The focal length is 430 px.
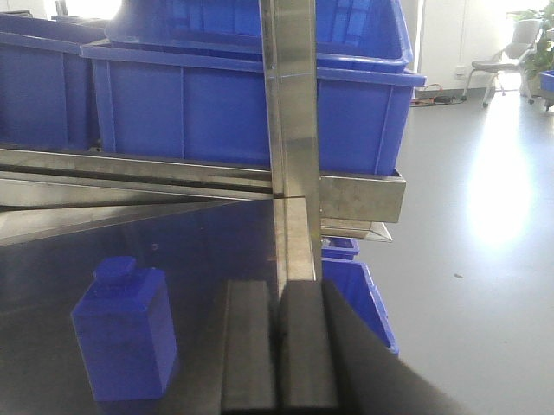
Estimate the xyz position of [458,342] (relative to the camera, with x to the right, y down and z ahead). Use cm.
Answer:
(58.5, 48.2, 139.4)

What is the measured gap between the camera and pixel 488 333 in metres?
1.420

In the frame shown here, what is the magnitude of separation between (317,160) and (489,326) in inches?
47.29

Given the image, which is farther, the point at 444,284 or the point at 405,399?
the point at 444,284

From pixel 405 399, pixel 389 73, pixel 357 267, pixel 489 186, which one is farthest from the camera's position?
pixel 489 186

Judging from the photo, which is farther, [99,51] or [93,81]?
[93,81]

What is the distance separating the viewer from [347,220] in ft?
2.159

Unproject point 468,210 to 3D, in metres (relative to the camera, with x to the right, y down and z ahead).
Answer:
(0.999, 0.085, 2.247)

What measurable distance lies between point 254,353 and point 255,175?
0.531 m

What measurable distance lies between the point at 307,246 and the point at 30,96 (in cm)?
49.7

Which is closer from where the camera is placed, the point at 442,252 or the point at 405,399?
the point at 405,399

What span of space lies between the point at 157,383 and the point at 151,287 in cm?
6.5

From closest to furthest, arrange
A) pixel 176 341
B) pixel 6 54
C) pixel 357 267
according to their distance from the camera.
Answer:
pixel 176 341 < pixel 6 54 < pixel 357 267

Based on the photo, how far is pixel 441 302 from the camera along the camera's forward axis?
1.587 m

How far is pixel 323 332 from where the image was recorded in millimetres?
93

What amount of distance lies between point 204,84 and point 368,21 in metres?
0.406

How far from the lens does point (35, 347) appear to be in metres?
0.323

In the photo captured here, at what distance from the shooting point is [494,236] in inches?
78.38

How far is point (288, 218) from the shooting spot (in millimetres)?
517

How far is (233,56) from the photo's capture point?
59.3 centimetres

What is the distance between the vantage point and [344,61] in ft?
1.914

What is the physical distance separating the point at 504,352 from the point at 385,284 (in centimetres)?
48.0

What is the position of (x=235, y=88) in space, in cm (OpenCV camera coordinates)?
(-6.0, -15.0, 60.4)
